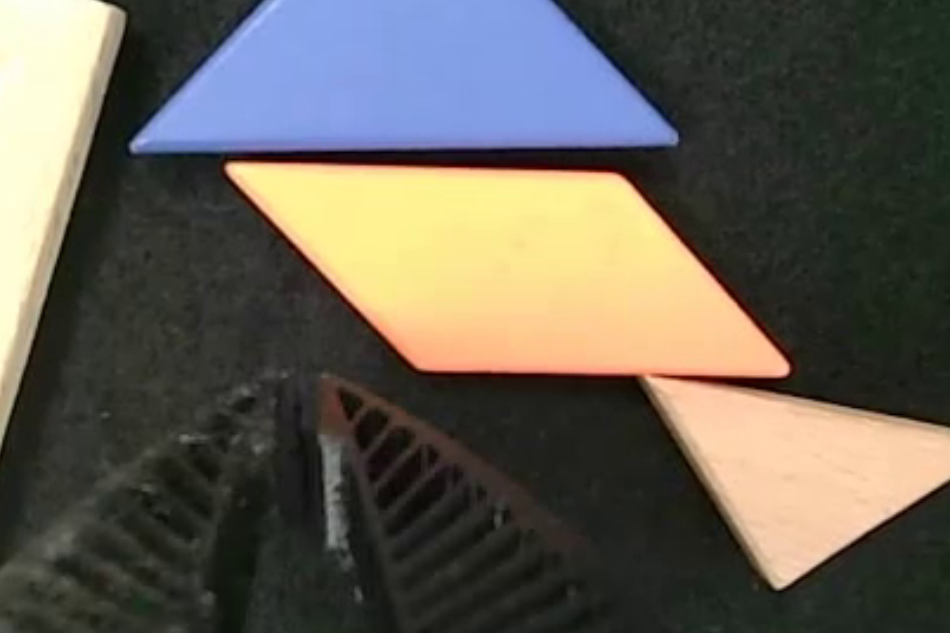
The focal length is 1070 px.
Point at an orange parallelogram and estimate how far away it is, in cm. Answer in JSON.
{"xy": [504, 268], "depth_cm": 13.4}
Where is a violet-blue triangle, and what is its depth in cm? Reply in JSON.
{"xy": [410, 36], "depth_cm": 13.0}
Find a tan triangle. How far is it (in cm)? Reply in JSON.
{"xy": [811, 468], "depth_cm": 14.2}
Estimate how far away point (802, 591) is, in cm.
15.3
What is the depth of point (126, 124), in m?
0.138
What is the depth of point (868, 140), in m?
0.143
